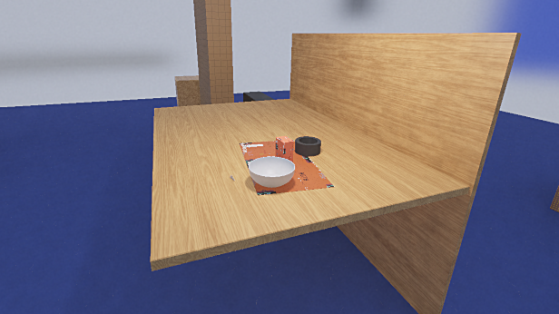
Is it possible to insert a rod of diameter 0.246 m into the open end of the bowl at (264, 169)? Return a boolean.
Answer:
False
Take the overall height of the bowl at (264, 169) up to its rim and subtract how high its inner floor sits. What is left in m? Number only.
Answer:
0.051
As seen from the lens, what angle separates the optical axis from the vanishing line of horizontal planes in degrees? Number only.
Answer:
24
